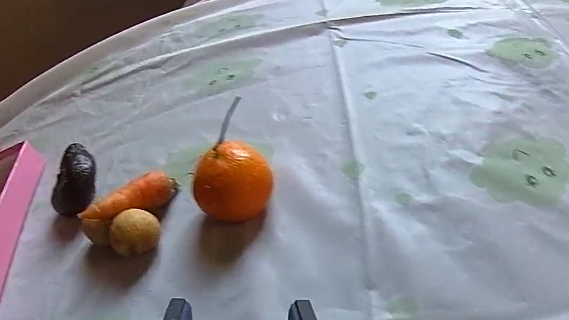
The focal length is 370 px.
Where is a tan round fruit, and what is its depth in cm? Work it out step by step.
Pixel: (136, 231)
Endpoints: (109, 232), (160, 232)
Apparent span = 160 - 109 = 51 px
Physical span ≈ 2.7 cm
Distance = focal length * physical span / apparent span = 370 * 2.7 / 51 = 19.6 cm
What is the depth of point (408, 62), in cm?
21.7
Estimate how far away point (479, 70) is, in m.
0.192
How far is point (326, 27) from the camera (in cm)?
27.4
